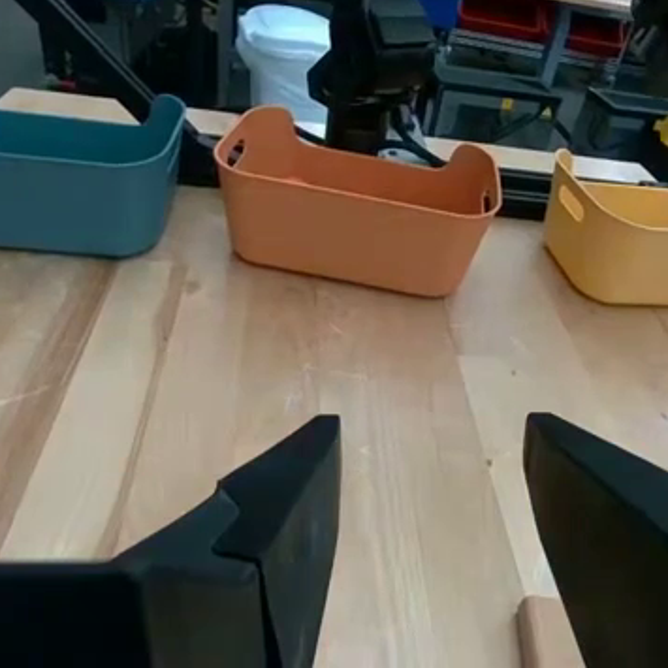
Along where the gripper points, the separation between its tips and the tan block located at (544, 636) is 100 millimeters.
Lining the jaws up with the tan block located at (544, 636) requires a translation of 60 millimeters right and 156 millimeters down.
